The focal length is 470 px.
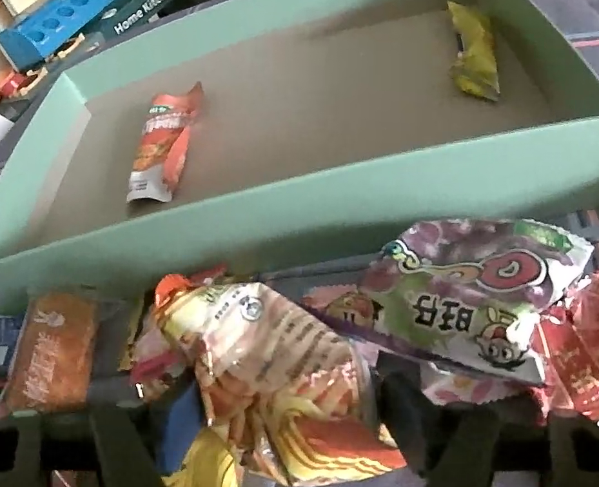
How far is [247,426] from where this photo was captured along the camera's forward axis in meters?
0.12

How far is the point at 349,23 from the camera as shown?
0.37 metres

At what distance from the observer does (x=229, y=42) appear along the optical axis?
385 mm

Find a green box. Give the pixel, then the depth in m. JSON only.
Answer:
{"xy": [289, 209], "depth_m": 0.209}

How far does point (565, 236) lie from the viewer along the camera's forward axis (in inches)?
6.19

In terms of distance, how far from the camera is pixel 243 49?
38.8cm

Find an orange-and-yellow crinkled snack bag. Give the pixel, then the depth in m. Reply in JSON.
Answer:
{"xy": [269, 358], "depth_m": 0.128}

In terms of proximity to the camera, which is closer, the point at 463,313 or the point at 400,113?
the point at 463,313

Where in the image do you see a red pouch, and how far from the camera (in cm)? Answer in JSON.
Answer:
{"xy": [164, 141], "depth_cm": 32.5}

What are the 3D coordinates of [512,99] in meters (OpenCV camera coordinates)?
(0.130, -0.090, 0.264)

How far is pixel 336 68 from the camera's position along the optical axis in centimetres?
33.9

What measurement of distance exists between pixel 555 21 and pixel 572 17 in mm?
18

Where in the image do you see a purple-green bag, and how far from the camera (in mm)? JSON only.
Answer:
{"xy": [469, 293], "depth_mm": 150}

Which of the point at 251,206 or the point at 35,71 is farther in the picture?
the point at 35,71

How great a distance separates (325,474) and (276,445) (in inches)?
0.62

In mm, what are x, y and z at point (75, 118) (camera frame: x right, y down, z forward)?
(-210, -120, 407)

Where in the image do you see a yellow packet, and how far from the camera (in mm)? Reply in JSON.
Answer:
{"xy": [472, 52], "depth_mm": 262}

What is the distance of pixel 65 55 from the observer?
772 millimetres

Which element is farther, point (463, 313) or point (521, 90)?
point (521, 90)

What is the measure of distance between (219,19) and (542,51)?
0.26 meters

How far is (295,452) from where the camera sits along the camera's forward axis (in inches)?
4.58

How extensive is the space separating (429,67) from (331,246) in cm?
16.4
